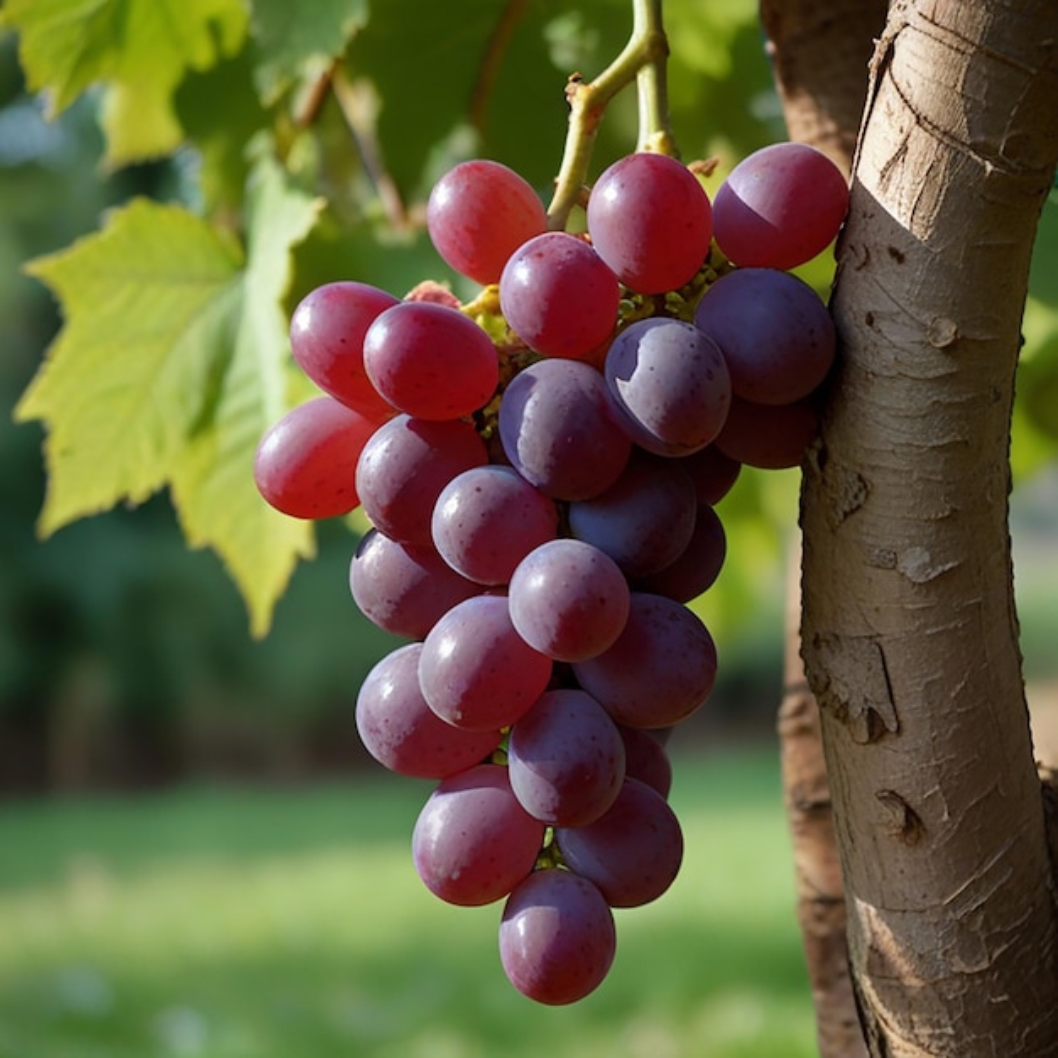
In reality, the bunch of grapes is 85 millimetres wide.
The longest side of the bunch of grapes is approximately 149 millimetres.
The grape at column 653, row 665 is at a depth of 378 millimetres.
The real width of the grape at column 653, row 665 is roughly 23 millimetres.
The actual distance between the purple grape at column 413, row 724 and the bunch of grapes at column 560, row 509 is close to 48 millimetres.
